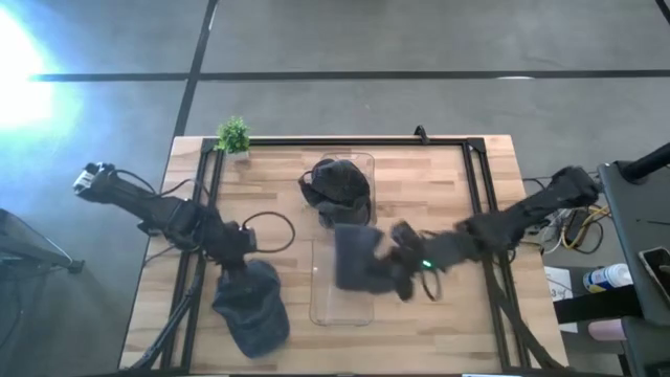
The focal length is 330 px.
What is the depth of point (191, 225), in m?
0.666
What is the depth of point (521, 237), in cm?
88.9
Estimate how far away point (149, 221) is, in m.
0.836
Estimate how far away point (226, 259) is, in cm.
76.6
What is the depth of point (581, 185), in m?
0.682
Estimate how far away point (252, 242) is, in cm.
76.7
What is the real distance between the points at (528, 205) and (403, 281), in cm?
28.3
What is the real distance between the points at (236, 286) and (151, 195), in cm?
26.0
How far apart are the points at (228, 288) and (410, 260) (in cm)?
39.7
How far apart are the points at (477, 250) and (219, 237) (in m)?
0.492
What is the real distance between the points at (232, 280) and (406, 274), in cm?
37.6
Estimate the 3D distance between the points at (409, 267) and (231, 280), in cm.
38.3
